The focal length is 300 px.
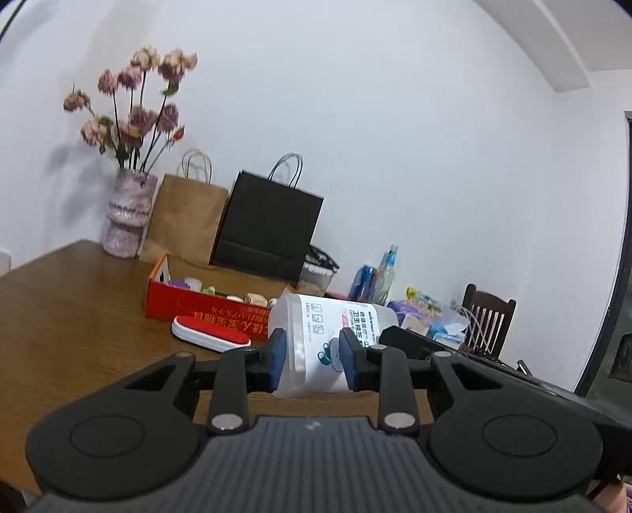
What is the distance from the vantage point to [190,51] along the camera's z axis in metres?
0.709

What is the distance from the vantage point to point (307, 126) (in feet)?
2.928

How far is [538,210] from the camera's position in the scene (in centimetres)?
137.3

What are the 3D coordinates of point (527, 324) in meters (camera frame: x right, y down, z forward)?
(1.280, 0.368, 1.413)

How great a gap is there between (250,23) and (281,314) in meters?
1.043

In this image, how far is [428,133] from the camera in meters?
1.040

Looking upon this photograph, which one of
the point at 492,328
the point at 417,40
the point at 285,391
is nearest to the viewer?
the point at 285,391

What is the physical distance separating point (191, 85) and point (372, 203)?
29.11 inches

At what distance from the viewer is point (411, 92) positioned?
38.61 inches

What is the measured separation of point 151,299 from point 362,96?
3.047ft

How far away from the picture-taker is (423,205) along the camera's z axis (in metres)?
1.094

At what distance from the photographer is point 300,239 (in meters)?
0.848

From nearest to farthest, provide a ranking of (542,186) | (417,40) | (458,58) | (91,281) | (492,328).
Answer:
(91,281)
(417,40)
(458,58)
(492,328)
(542,186)

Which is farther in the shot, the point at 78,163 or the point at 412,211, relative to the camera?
the point at 412,211

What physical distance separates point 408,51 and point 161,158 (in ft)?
3.368

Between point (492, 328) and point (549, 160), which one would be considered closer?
point (492, 328)

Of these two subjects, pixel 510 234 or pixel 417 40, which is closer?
pixel 417 40

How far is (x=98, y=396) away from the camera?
57 mm

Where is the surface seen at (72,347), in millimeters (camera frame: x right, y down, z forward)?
(-317, 110, 276)

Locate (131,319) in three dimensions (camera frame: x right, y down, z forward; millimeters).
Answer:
(-309, 95, 421)

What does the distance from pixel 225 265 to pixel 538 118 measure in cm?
192.7

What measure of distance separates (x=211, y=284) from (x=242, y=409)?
67.9cm

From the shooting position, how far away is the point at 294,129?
88.2cm
